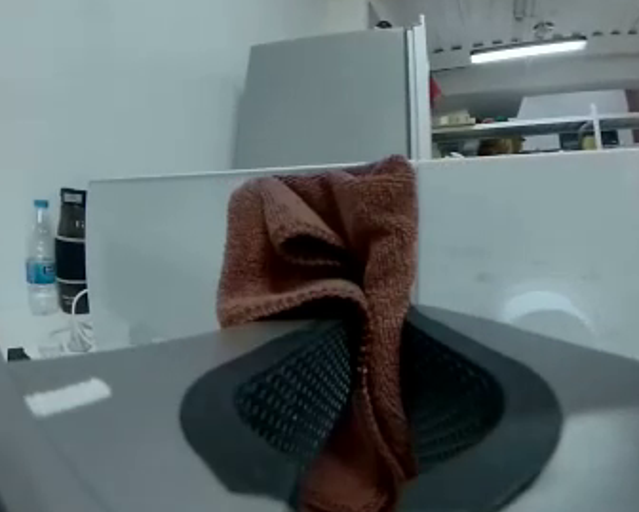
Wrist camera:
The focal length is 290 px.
Work out how far the microwave at (x=542, y=233) is from the camera's viewpoint. Roughly is fine.
About 0.08 m.
Give the depth of the surface at (x=341, y=8) relative to the camera. Roughly is fine.
About 1.20 m.
How far into the scene is the surface at (x=609, y=14), counting from the camera? Roughly is fine.
About 1.25 m.
Not the pixel distance, the real one: how far is the microwave at (x=542, y=233) from the surface at (x=198, y=307)? Roughly is fine.
About 0.19 m.
From the surface at (x=134, y=29), how far is the surface at (x=609, y=14)? Roughly is fine.
About 3.90 m.
Determine whether the surface at (x=134, y=29) is positioned at a distance of less than 1 m from the camera.
Yes.
Estimate the camera's range to the surface at (x=198, y=307). Roughly is fine.
About 0.19 m.
What's the distance from my viewpoint to the surface at (x=352, y=25)? Roughly is fine.
About 1.18 m.
